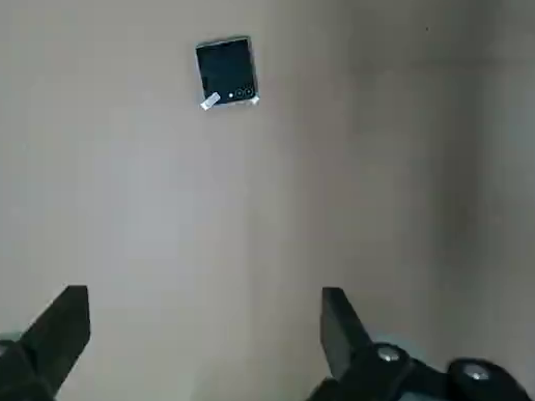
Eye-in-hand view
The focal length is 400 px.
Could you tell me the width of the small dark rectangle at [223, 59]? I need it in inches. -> Approximately 2.9 inches
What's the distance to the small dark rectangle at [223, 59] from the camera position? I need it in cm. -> Approximately 55.1 centimetres
